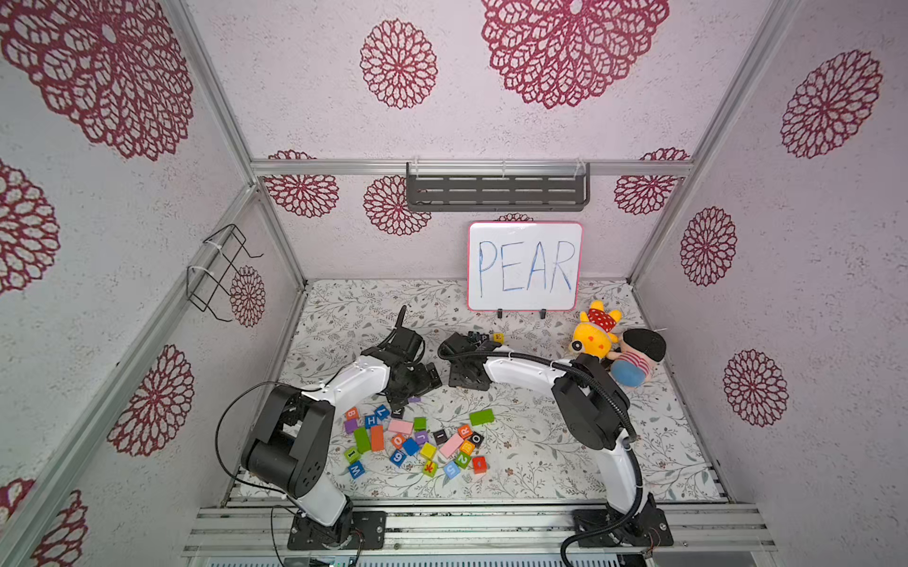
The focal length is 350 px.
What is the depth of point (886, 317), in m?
0.552
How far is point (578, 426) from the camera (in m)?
0.557
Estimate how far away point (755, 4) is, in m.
0.708
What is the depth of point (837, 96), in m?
0.617
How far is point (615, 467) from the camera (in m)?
0.591
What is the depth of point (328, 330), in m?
1.105
